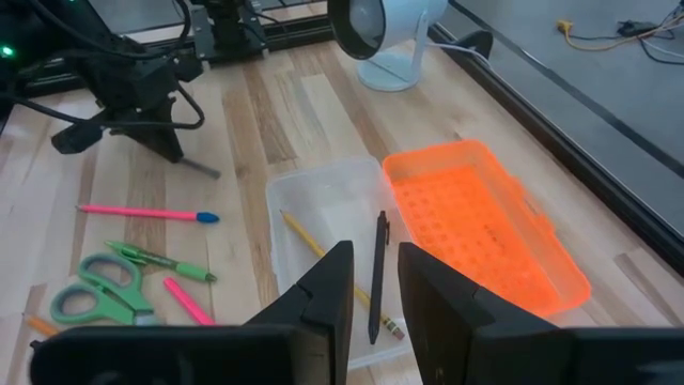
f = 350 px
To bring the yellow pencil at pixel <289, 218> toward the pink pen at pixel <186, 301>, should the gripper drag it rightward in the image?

no

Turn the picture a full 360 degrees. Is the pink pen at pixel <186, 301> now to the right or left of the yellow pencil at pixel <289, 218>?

left

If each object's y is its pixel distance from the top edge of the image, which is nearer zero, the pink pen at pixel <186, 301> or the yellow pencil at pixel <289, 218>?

the yellow pencil

